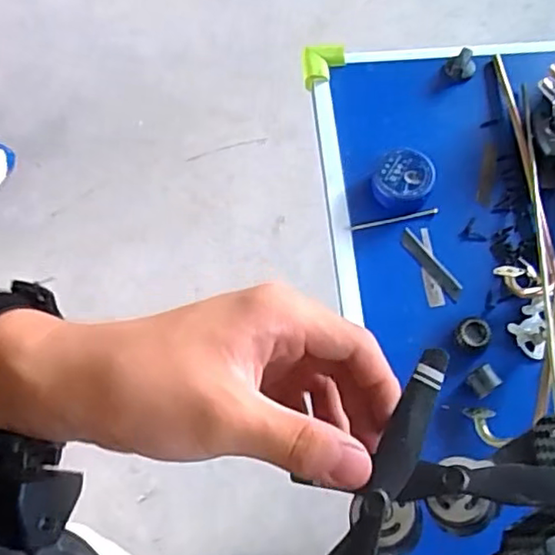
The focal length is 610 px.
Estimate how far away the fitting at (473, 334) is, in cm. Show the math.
Endpoints: (455, 334), (491, 334)
True size ≈ 3.9 cm
Size in the image = 491 − 455 = 36 px
Depth = focal length × true size ÷ size in the image = 610 × 3.9 ÷ 36 = 66.1 cm
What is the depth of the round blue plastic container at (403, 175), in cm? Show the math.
Endpoints: (370, 179), (435, 179)
True size ≈ 7.8 cm
Size in the image = 435 − 370 = 65 px
Depth = focal length × true size ÷ size in the image = 610 × 7.8 ÷ 65 = 73.2 cm
